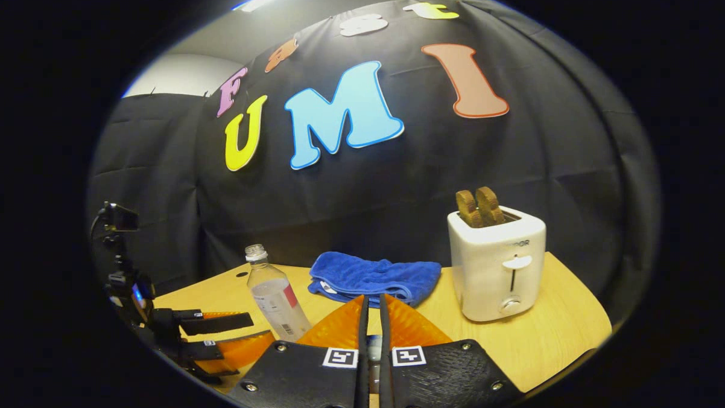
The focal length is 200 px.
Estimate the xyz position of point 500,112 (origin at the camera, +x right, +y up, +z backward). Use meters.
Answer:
(0.333, 0.264, -0.333)

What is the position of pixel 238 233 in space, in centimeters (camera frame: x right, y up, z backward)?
(-54.9, -14.1, -71.5)

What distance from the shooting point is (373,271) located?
448 millimetres

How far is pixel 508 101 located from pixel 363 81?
0.397 m

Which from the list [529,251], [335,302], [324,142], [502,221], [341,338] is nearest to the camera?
[341,338]

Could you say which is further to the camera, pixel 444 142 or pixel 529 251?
pixel 444 142

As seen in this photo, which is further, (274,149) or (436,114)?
(274,149)

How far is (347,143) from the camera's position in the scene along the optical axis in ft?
1.566

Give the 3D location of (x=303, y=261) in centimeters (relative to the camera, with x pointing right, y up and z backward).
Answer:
(-20.6, -22.2, -61.3)

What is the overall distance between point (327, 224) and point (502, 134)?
21.39 inches

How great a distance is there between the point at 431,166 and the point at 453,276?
28.0cm

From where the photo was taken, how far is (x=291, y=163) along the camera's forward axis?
0.561 meters

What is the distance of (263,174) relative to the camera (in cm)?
61.0

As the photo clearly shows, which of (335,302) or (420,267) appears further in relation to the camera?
(420,267)

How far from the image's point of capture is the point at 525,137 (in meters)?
0.314

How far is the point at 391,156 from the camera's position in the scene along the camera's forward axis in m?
0.445

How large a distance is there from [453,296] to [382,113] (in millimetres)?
492

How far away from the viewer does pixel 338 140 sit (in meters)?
0.488

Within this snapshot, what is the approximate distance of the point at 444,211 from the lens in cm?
42.4

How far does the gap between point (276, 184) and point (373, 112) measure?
395mm

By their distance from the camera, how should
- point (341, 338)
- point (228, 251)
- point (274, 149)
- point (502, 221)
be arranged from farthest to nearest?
point (228, 251)
point (274, 149)
point (502, 221)
point (341, 338)

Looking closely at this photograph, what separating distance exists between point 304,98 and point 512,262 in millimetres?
696

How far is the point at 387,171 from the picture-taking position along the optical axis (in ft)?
1.498
